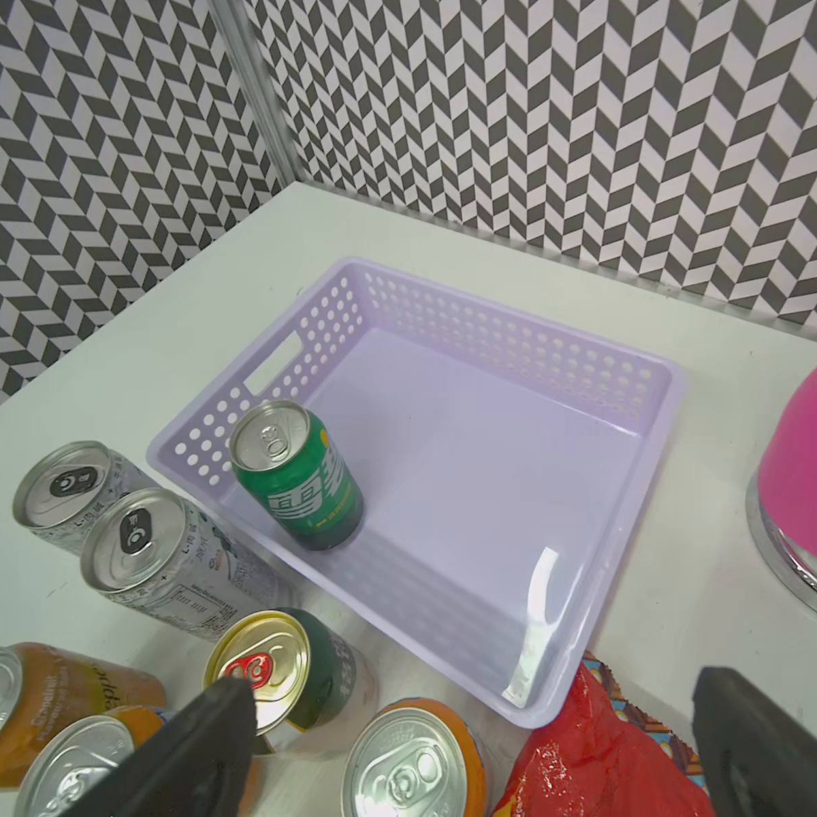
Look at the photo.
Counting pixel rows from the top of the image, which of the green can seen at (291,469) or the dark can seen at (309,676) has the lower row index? the green can
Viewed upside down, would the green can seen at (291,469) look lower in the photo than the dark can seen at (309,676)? yes
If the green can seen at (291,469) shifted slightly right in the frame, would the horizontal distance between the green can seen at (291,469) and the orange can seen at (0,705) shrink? no
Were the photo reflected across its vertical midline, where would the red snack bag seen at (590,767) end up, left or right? left
